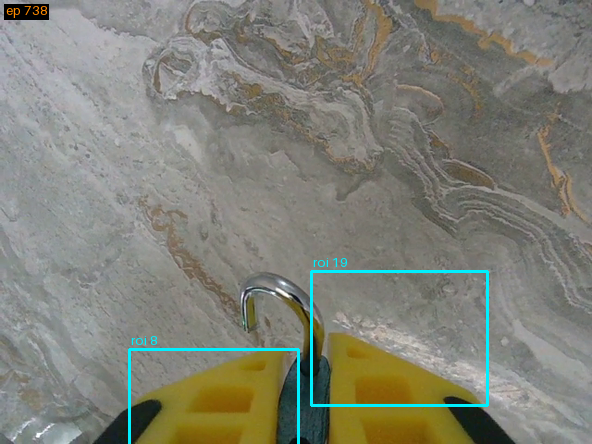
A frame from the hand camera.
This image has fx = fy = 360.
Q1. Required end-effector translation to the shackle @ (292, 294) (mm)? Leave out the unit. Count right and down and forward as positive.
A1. [-2, -24, -5]

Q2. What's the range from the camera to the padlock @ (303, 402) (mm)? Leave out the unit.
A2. 72

